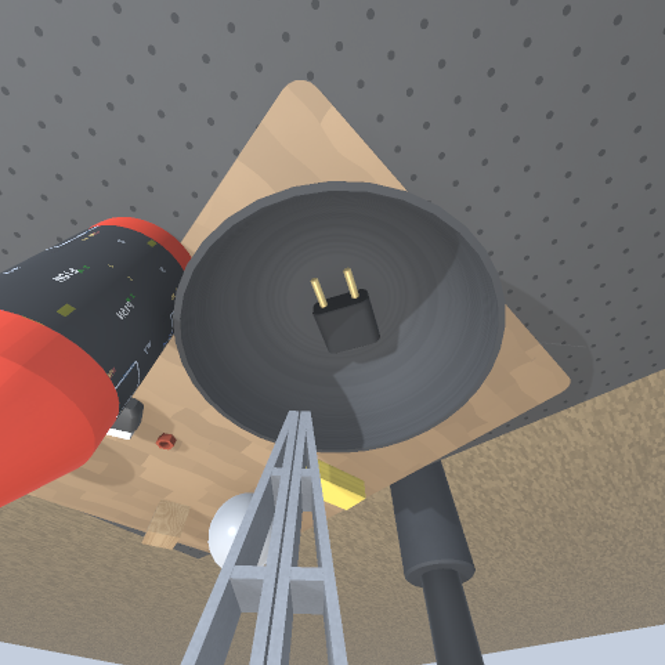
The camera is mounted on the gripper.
Operator: The bottle located at [51, 360] is how far from the camera in inches? Leave out the unit.
Robot: 3.8
Operator: Estimate how far from the lens the point at [221, 35] is. Report lengths in inches. Leave out the unit.
Robot: 5.3
Operator: Camera-to-block located at [340, 487] range in inches? Leave out the unit.
Robot: 11.4
Operator: What's the as-the-crow-flies distance from the bowl located at [279, 343] to the nut located at [166, 441] in inches? Leave out the unit.
Robot: 5.8
Operator: How far is it from the bottle located at [51, 360] over to the block located at [340, 487] in inches? Leave out the unit.
Robot: 9.9
Operator: What is the Euclidean distance between the point at [221, 35] and the plug located at [344, 317] in inches? Leave out the unit.
Robot: 5.2
Operator: Can you tell how far the bowl located at [279, 343] is from the camera in inches? Leave out the unit.
Robot: 8.3
Operator: What's the additional depth of the nut located at [166, 441] compared with the point at [130, 75] in inches? Leave out the unit.
Robot: 5.0
